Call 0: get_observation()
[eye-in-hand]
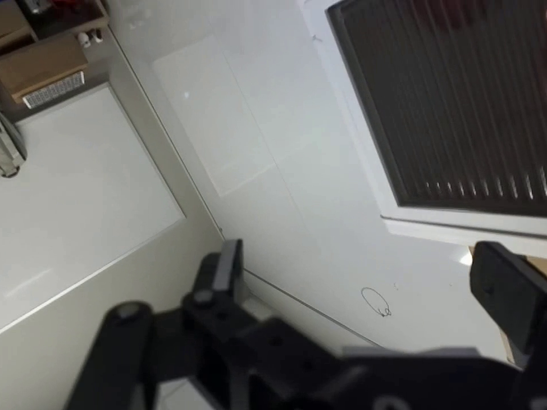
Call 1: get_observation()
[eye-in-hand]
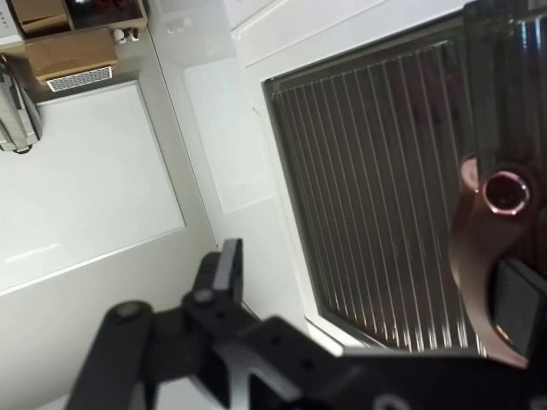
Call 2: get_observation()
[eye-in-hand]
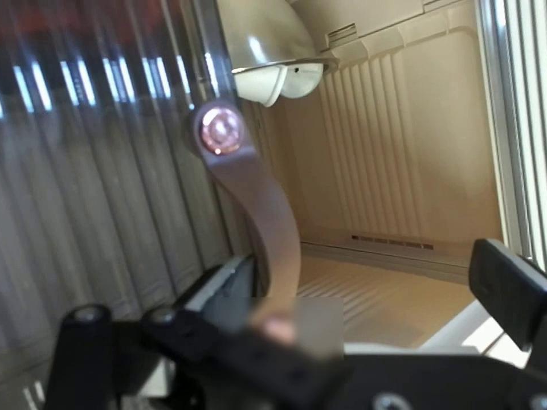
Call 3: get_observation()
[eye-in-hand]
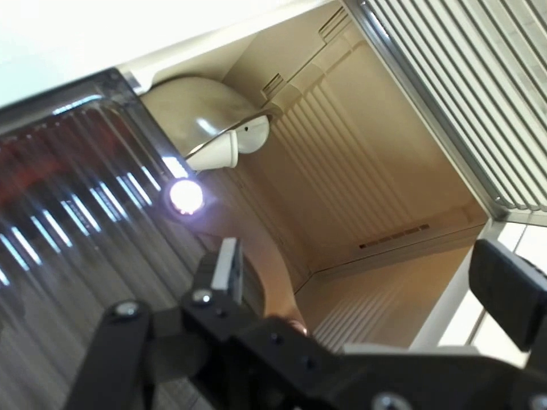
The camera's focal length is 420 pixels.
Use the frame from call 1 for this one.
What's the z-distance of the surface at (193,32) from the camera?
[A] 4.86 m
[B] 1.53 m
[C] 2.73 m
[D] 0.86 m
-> [B] 1.53 m
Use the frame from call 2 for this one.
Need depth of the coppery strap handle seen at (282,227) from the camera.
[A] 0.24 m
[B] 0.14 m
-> [B] 0.14 m
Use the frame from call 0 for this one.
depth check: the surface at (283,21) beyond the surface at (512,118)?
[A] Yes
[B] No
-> [A] Yes
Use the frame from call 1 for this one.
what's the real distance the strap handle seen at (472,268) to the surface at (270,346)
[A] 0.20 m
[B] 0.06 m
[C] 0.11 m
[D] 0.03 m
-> [C] 0.11 m
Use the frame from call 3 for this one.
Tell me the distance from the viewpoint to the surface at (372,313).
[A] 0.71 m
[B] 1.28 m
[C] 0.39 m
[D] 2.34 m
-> [C] 0.39 m
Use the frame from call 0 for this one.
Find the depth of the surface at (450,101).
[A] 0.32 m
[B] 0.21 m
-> [A] 0.32 m
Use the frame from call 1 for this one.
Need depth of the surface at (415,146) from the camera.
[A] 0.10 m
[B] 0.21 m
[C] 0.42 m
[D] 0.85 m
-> [B] 0.21 m
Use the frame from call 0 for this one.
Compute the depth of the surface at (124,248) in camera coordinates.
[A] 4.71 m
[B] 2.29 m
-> [B] 2.29 m
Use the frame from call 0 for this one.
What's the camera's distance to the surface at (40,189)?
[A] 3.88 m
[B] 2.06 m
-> [B] 2.06 m
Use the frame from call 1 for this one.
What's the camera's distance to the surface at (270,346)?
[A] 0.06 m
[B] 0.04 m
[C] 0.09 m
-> [C] 0.09 m
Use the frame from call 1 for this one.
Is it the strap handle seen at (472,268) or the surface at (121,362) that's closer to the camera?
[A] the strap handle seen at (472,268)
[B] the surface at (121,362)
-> [B] the surface at (121,362)
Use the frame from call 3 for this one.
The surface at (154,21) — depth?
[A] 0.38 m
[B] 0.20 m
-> [B] 0.20 m
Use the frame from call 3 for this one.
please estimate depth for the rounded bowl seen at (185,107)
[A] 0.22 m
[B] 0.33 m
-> [B] 0.33 m
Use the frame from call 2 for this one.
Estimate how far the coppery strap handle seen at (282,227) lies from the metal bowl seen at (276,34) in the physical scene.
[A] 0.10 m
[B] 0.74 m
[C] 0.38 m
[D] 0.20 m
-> [D] 0.20 m
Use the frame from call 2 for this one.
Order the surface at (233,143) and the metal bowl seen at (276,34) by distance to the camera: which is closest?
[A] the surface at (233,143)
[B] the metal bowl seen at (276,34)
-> [A] the surface at (233,143)
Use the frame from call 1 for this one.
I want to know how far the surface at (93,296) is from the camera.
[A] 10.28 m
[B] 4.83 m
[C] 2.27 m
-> [C] 2.27 m
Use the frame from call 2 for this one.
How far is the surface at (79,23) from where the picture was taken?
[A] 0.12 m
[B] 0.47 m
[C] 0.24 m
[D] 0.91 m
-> [A] 0.12 m
